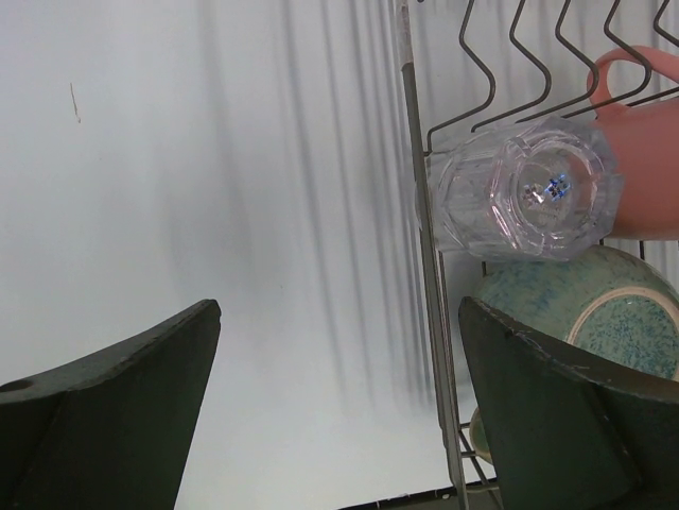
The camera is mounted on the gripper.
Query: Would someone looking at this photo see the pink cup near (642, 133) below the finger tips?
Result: No.
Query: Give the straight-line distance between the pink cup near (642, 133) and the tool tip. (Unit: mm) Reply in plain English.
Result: The separation between the fingertips and the pink cup near (642, 133) measures 190 mm.
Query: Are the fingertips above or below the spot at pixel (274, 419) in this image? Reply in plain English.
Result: In the image, the fingertips are above the spot at pixel (274, 419).
